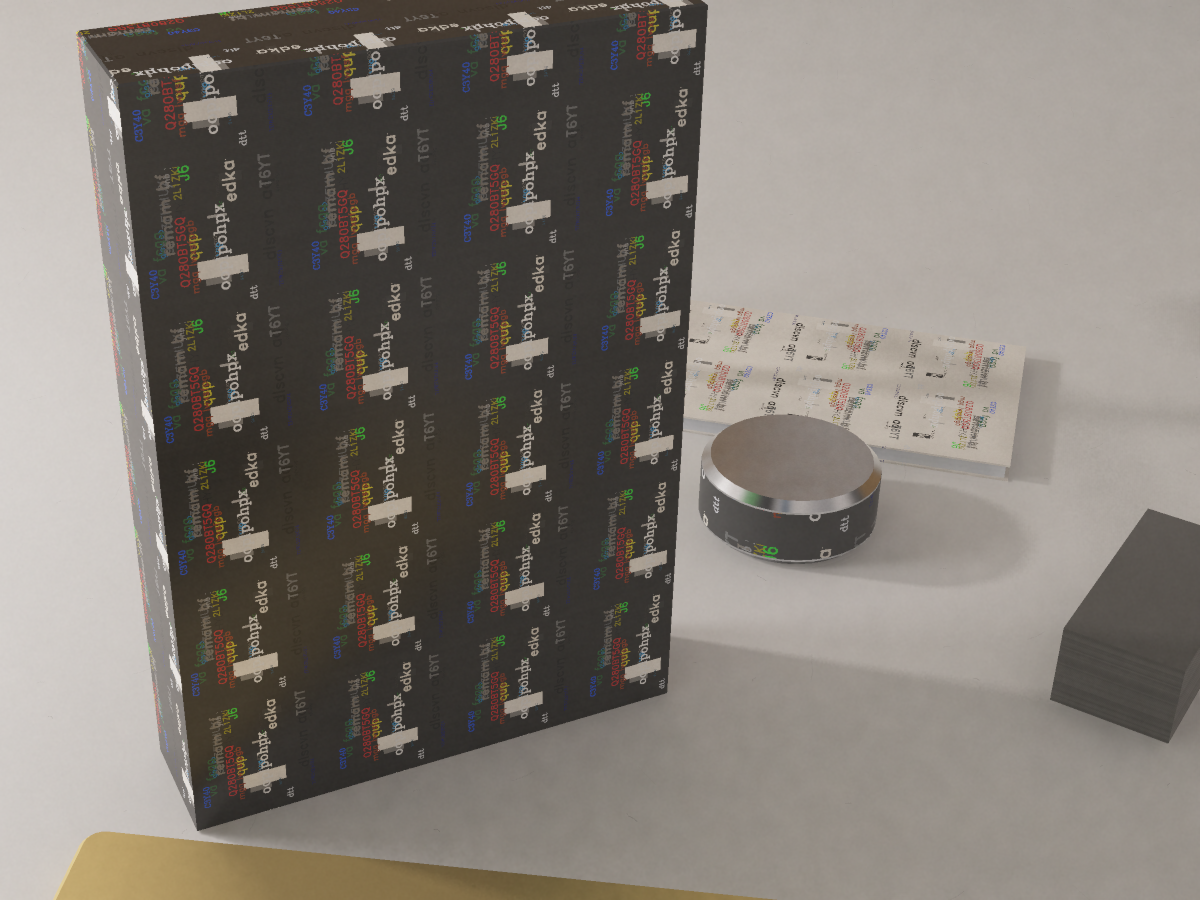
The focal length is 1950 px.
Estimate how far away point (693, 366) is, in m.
1.04
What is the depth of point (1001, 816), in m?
0.76
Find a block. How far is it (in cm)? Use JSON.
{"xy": [1138, 633], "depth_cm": 80.1}
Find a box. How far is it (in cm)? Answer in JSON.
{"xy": [396, 371], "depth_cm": 67.7}
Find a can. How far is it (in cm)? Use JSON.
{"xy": [789, 489], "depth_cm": 89.2}
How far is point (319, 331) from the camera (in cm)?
65.6
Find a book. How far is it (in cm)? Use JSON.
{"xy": [858, 385], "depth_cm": 102.8}
